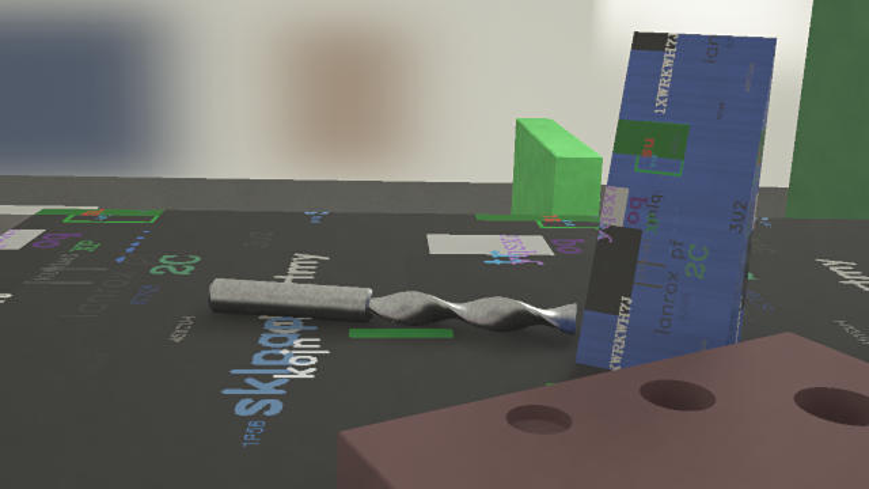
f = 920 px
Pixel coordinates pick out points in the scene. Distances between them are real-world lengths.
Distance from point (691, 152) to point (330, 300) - 0.137 meters
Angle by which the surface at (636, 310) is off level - 70 degrees
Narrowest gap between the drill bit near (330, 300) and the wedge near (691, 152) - 0.007 meters
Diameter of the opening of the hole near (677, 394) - 0.019 meters
